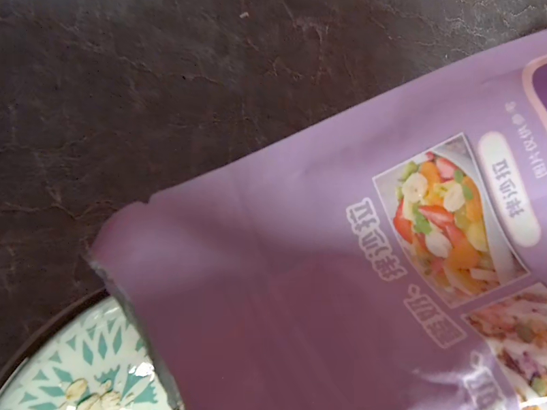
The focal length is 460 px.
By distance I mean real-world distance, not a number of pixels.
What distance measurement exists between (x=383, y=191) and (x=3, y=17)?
5.44 inches

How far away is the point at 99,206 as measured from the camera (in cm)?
18.8

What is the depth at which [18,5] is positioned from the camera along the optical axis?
0.169 metres

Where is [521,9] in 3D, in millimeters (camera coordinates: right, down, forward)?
(244, -179, 429)

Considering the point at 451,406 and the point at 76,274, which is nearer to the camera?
the point at 451,406

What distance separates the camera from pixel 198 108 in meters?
0.213

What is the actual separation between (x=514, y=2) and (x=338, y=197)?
411 mm

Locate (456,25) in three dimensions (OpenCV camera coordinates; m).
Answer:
(0.147, -0.133, 0.354)

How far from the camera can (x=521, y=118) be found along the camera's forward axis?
12.3cm

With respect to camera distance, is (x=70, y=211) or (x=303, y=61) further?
(x=303, y=61)

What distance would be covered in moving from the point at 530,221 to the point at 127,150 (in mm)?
151

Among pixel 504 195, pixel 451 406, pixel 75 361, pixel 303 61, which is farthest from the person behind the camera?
pixel 303 61

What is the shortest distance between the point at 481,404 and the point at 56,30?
177mm

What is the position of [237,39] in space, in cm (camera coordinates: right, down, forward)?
(-1.6, -7.3, 22.5)

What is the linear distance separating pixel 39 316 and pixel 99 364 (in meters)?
0.027

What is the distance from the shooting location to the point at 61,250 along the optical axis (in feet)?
0.590

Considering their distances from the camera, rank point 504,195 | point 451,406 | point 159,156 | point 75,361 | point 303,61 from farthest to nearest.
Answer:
point 303,61 > point 159,156 > point 75,361 > point 504,195 > point 451,406

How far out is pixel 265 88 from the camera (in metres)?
0.236

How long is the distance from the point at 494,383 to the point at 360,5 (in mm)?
239

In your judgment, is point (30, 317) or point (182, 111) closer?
point (30, 317)

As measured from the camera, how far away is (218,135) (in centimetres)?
22.0

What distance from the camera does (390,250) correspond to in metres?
0.116

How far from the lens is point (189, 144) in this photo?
0.211 meters
